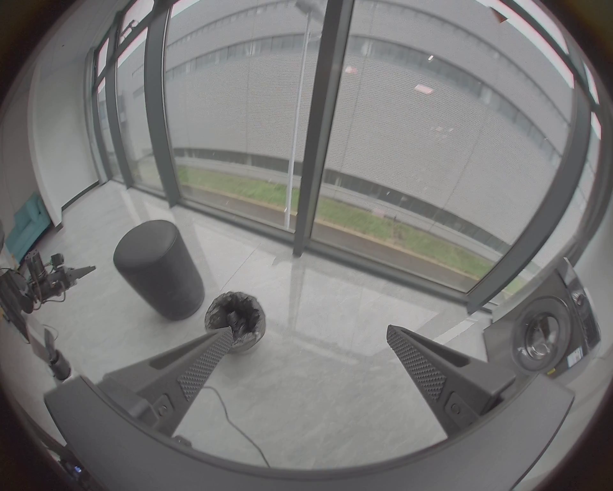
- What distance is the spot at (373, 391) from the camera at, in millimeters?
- 606 mm.
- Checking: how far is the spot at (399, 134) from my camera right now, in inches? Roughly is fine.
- 25 in.
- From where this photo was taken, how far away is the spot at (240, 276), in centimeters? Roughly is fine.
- 101 cm.
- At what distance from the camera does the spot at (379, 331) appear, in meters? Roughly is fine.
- 0.84 m.
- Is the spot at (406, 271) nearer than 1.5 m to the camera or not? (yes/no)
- Yes.
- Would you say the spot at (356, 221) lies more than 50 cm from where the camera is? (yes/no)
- Yes.
